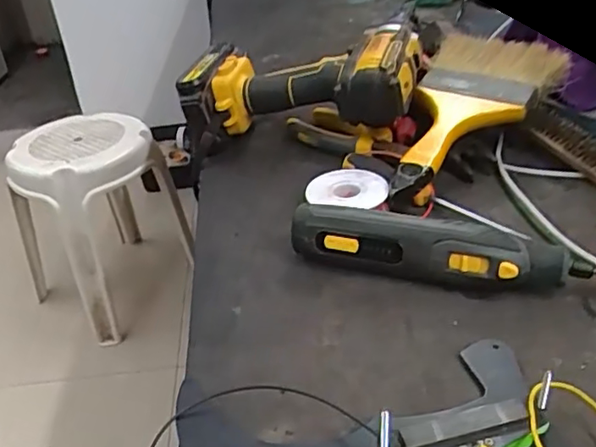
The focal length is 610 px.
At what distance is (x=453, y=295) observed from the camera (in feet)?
1.259

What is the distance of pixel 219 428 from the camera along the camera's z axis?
0.294 metres

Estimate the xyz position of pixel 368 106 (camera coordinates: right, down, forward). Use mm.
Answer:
(61, -102, 526)

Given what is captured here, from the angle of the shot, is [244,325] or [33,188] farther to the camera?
[33,188]

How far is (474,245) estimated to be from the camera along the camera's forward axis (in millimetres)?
368

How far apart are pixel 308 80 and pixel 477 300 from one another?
275mm

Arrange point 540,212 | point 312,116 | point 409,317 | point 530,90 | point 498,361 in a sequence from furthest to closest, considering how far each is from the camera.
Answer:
1. point 312,116
2. point 530,90
3. point 540,212
4. point 409,317
5. point 498,361

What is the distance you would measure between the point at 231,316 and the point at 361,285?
0.289 ft

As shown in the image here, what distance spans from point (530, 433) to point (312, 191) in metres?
0.247

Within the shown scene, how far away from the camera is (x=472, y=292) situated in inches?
14.97

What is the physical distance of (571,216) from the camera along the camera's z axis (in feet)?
1.524

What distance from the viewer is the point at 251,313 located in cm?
38.1

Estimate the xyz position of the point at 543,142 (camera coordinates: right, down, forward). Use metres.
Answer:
(0.210, -0.069, 0.520)

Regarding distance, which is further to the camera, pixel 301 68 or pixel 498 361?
pixel 301 68

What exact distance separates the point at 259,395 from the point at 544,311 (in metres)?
0.179

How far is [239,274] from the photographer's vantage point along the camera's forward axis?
41.9 cm

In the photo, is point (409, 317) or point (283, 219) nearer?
point (409, 317)

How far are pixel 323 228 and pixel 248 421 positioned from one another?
146 millimetres

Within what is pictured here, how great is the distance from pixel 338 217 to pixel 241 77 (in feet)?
0.774

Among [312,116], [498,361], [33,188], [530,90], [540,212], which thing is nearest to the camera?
[498,361]

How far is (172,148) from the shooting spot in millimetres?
2388

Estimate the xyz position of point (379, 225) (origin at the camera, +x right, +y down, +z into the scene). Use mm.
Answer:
(52, 1, 389)

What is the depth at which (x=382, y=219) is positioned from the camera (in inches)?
15.36
